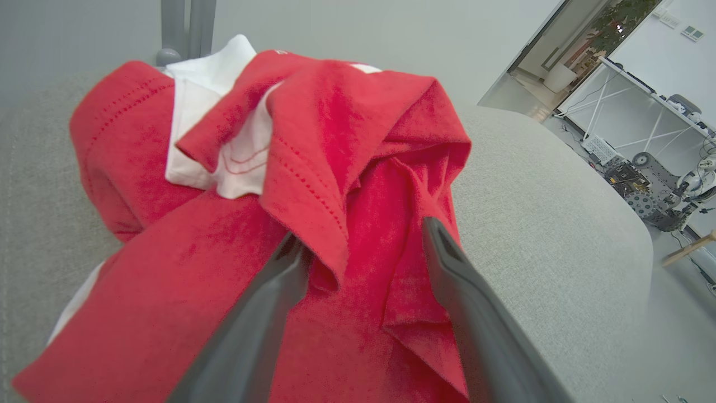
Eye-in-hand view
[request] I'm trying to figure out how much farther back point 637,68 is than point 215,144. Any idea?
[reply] 2433mm
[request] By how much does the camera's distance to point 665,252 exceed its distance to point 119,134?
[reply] 1545mm
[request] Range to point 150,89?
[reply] 118mm
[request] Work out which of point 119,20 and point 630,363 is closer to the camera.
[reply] Point 630,363
